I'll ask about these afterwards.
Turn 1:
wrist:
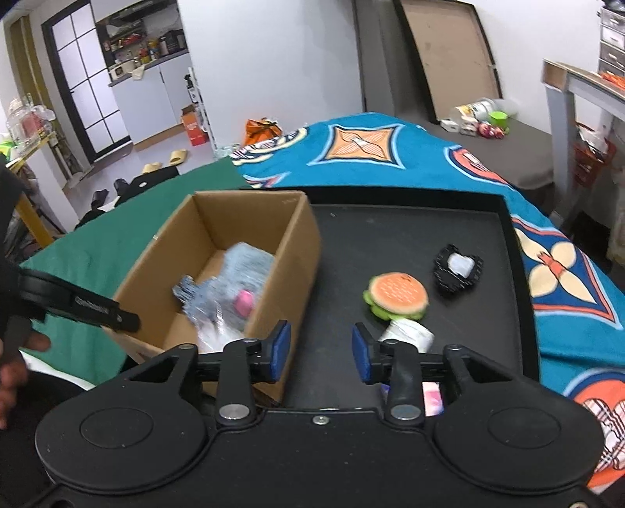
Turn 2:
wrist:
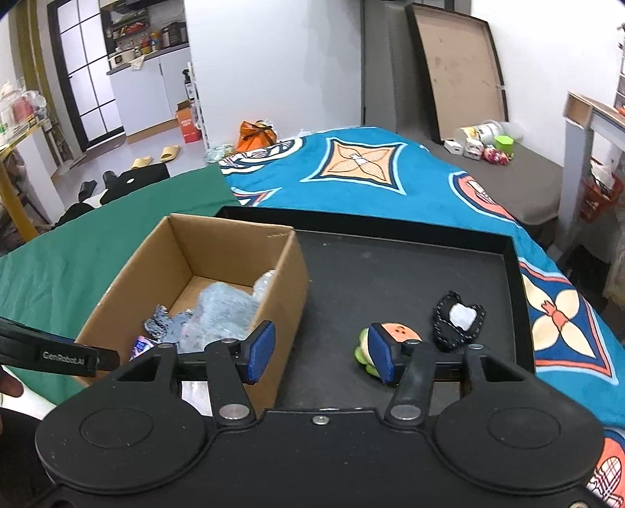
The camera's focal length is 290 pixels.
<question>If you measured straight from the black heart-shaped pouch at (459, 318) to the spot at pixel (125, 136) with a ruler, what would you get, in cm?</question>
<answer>I get 302.5 cm.</answer>
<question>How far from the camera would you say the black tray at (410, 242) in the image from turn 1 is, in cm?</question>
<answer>Close to 33.2 cm.</answer>
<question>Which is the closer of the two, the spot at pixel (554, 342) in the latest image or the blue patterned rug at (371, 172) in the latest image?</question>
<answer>I'd say the spot at pixel (554, 342) in the latest image.</answer>
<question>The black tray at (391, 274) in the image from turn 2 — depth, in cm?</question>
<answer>The camera is 31.4 cm from the black tray at (391, 274) in the image from turn 2.</answer>
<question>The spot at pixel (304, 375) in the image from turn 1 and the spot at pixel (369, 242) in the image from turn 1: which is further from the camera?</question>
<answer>Farther: the spot at pixel (369, 242) in the image from turn 1</answer>
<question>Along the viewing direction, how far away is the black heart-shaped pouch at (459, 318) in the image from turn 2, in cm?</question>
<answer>Roughly 24.8 cm.</answer>
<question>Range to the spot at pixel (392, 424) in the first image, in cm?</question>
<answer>5.3 cm from the camera.</answer>
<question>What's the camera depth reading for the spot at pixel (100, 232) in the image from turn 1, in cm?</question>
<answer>The depth is 49.4 cm.</answer>
